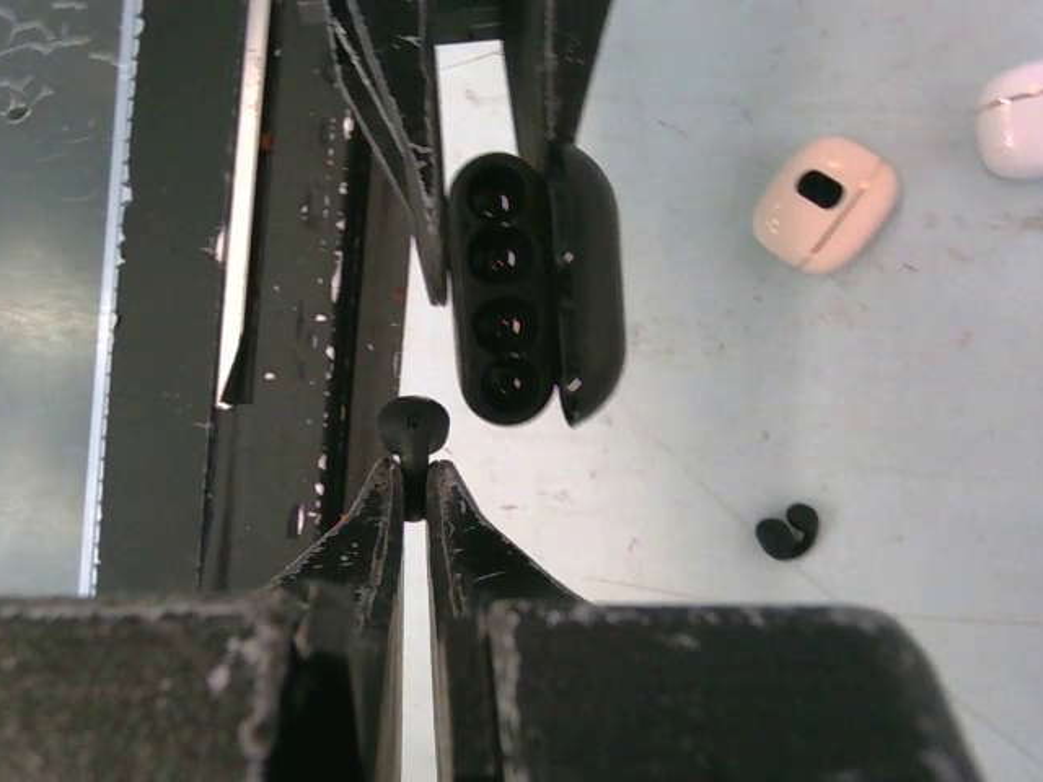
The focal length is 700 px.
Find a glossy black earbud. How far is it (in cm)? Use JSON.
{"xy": [786, 536], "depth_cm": 29.8}
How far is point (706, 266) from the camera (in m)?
0.315
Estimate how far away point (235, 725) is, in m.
0.031
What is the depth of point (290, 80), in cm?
35.0
